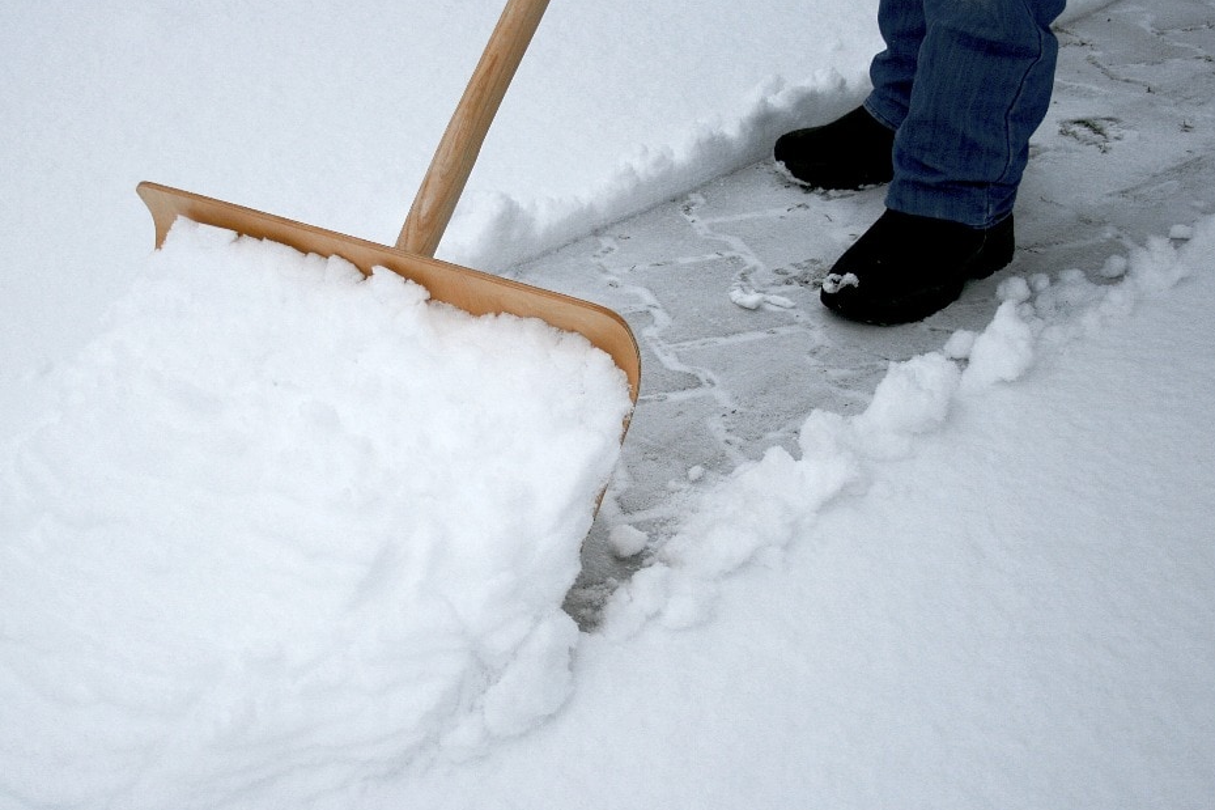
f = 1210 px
The physical length of the wooden shovel blade at 410,267 comes to roughly 1.7 feet.
Seen from the camera, the black boot at 913,267 lies at a depth of 4.9 feet.
Measured point to point, the wooden shovel blade at 410,267 and the black boot at 913,267 are 2.2 feet apart.
